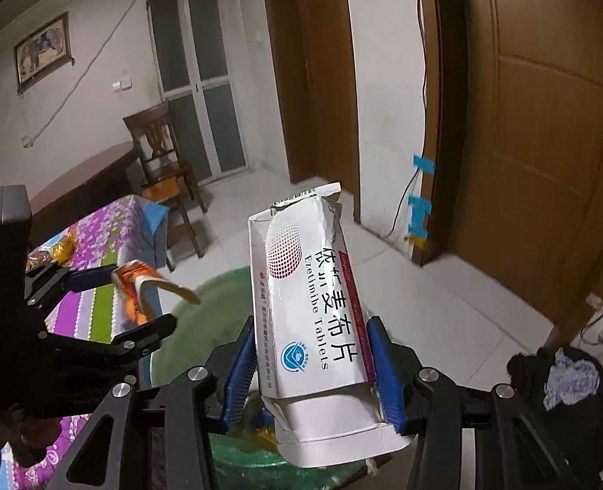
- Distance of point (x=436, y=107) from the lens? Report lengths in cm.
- 85.3 centimeters
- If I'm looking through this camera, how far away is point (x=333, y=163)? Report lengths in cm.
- 206.6 centimeters
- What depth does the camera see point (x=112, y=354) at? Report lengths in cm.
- 12.1 centimeters
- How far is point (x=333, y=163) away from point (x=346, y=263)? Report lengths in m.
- 2.065 meters
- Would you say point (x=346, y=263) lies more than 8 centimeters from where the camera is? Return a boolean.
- true
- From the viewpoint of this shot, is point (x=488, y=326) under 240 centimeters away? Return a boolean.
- true
